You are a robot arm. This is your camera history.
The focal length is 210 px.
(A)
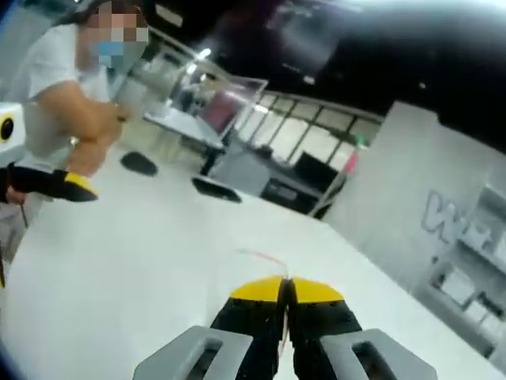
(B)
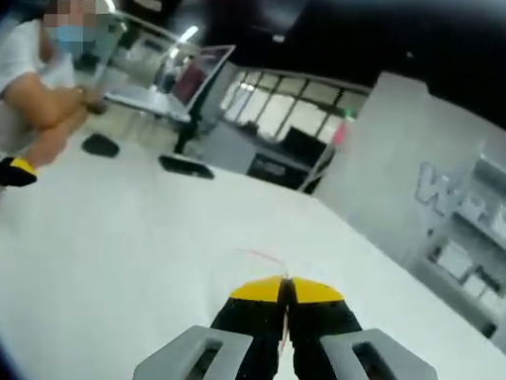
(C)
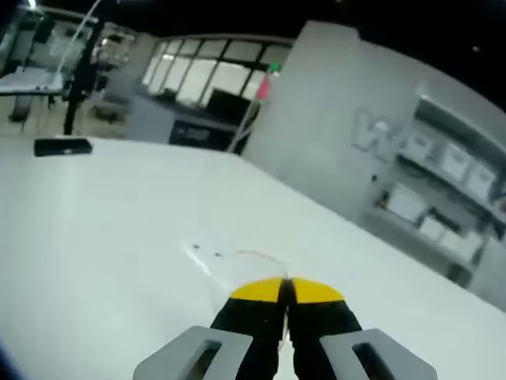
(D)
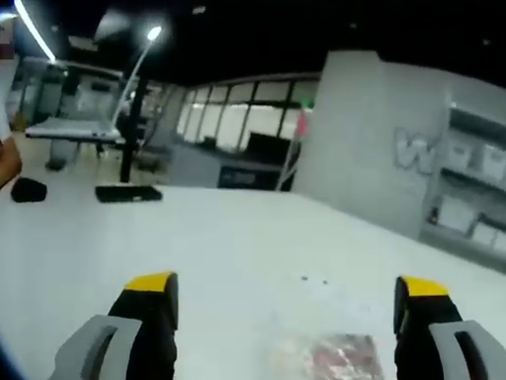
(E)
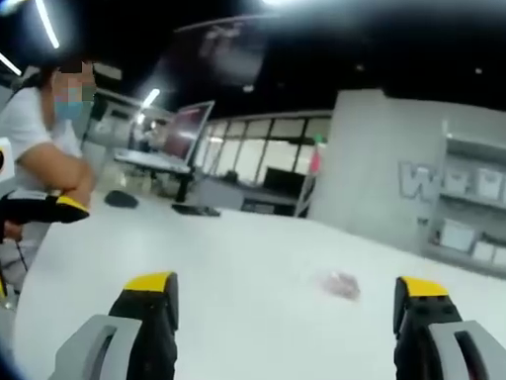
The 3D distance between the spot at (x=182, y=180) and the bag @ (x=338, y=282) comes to 0.71 metres.
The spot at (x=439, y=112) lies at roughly 1.77 metres from the camera.
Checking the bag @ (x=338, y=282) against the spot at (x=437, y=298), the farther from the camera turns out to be the bag @ (x=338, y=282).
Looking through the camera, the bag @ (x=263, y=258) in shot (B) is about 0.39 metres away.
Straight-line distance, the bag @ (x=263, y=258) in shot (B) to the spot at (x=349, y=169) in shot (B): 2.48 metres.
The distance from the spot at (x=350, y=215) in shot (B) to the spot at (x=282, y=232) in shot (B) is 2.23 metres.
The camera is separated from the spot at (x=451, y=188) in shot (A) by 1.66 metres.
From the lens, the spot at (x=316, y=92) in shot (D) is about 3.26 metres away.
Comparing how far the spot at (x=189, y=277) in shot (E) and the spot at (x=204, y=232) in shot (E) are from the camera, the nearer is the spot at (x=189, y=277) in shot (E).
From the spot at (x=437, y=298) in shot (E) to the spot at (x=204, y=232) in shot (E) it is 0.50 metres.
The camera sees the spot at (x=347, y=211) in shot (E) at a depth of 2.57 metres.
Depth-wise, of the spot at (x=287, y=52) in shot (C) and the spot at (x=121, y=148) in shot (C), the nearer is the spot at (x=121, y=148) in shot (C).
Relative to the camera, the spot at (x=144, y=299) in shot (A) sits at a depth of 0.20 metres.
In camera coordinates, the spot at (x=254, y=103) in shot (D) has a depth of 4.16 metres.
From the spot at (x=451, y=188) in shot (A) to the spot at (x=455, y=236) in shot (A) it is 0.60 metres.
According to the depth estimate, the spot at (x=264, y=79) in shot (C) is 2.32 metres from the camera.
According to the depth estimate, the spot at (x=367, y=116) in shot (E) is 2.52 metres from the camera.
